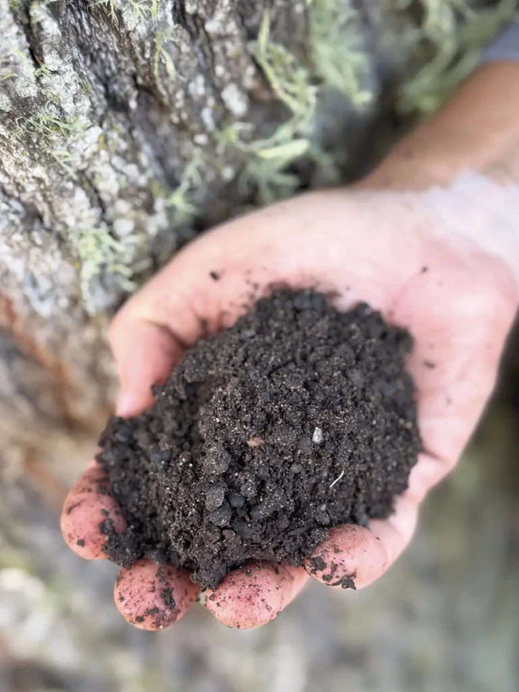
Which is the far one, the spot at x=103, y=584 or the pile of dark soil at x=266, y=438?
The spot at x=103, y=584
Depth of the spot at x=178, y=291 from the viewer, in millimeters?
About 244 mm
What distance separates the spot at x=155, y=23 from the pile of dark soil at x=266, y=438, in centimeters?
About 10.3 cm
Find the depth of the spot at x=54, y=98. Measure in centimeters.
About 20.6 cm
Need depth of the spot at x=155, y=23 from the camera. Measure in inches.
About 8.5 in
